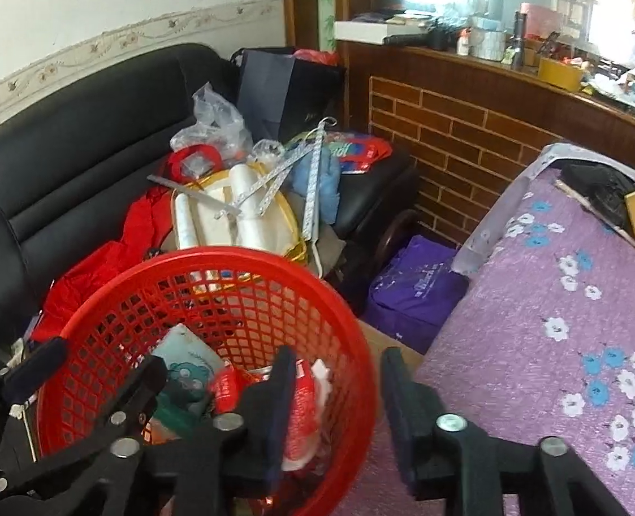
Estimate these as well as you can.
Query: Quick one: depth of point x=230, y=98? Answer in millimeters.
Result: Roughly 947 mm
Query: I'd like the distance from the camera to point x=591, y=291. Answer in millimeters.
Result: Roughly 238 mm
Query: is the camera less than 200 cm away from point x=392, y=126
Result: Yes
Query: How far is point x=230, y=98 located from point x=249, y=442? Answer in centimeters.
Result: Roughly 104.9 cm
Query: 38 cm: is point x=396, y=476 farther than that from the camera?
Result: No
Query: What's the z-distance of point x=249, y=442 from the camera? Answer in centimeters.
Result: Roughly 7.5 cm
